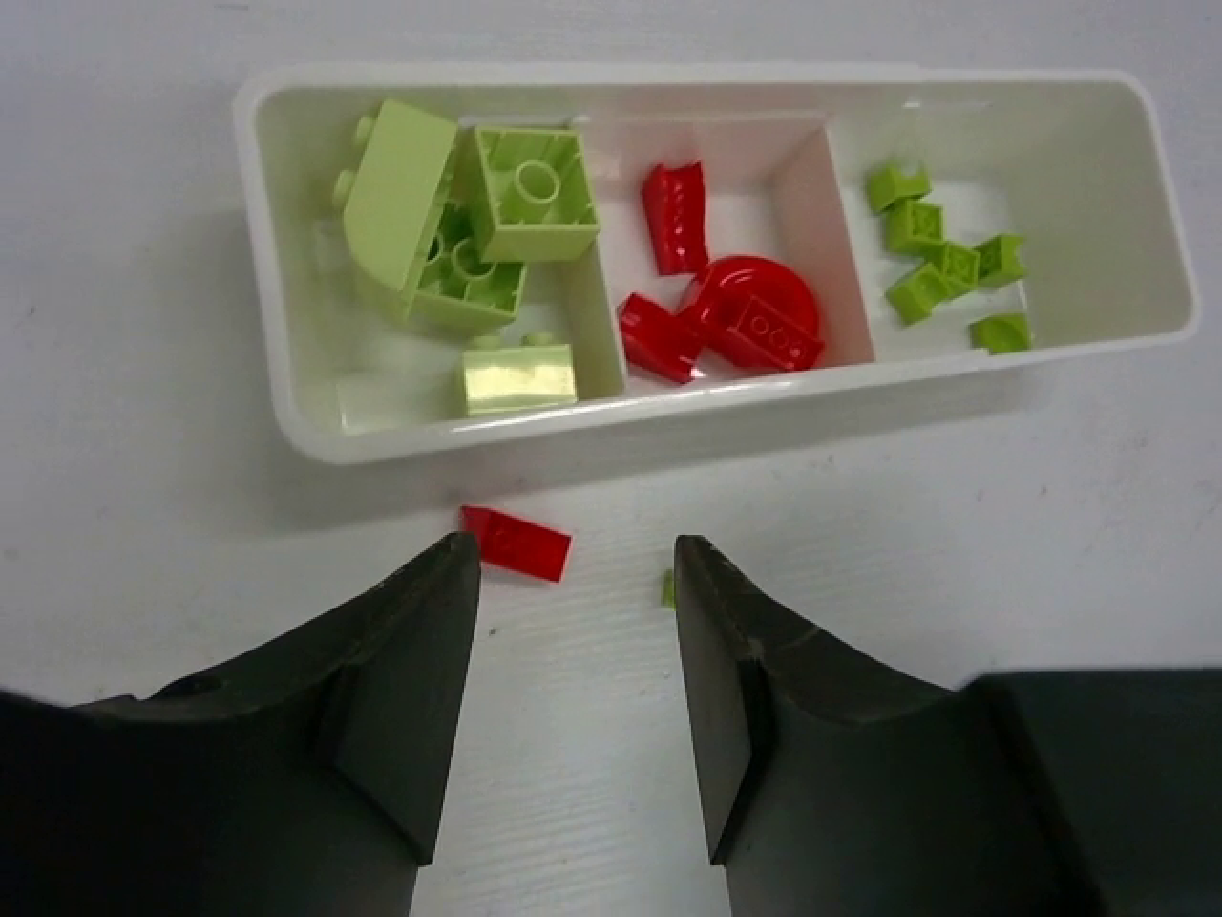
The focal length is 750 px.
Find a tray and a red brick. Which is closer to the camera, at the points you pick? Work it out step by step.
Tray: at (596, 409), depth ≈ 18.8 cm
Red brick: at (516, 543), depth ≈ 22.7 cm
Depths: 18.8 < 22.7
Closer: tray
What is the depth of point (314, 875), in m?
0.071
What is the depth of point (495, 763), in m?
0.232
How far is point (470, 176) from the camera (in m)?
0.209
